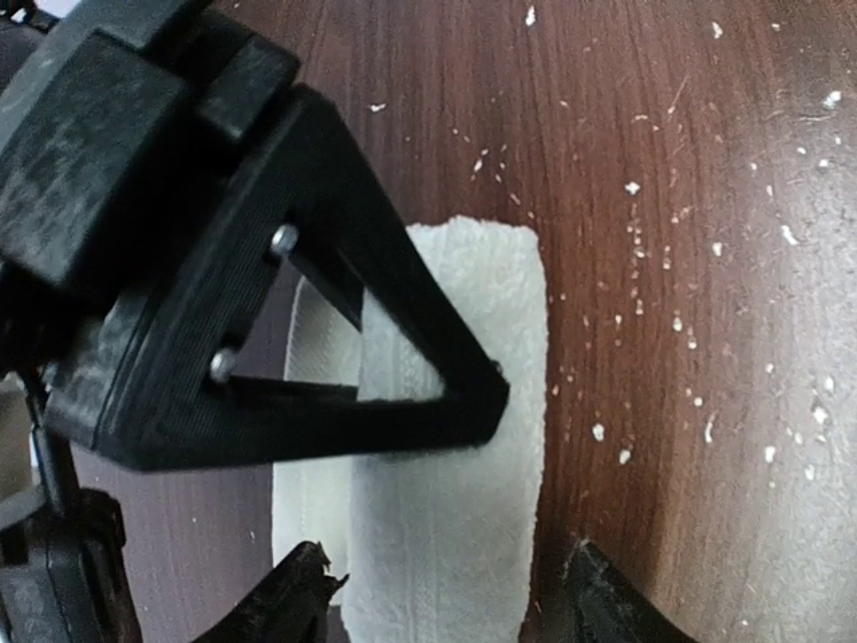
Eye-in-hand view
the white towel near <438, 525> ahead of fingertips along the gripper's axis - 1 in
